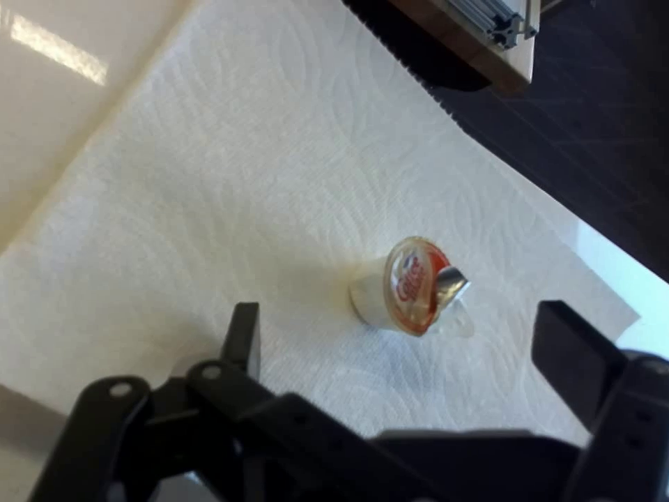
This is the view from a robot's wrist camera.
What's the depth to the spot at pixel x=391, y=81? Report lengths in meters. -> 0.219 meters
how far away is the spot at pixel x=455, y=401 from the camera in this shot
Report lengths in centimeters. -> 22.2 centimeters
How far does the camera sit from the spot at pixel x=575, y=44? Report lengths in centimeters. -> 238.5 centimeters
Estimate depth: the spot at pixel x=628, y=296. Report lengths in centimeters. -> 33.9 centimeters
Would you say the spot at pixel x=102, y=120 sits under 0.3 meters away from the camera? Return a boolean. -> True
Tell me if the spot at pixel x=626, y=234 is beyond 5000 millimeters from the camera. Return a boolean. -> False
